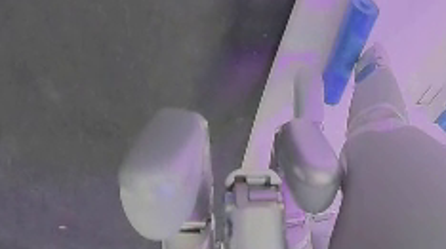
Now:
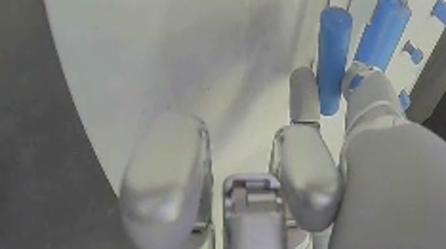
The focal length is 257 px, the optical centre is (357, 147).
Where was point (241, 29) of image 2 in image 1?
[404, 37]
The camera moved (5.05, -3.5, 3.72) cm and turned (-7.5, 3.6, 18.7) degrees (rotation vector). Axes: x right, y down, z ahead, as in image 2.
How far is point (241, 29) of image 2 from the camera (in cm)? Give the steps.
Same point in image 1: (404, 37)
Lens distortion: too large to triangulate
Depth by eye ≈ 10.5 cm
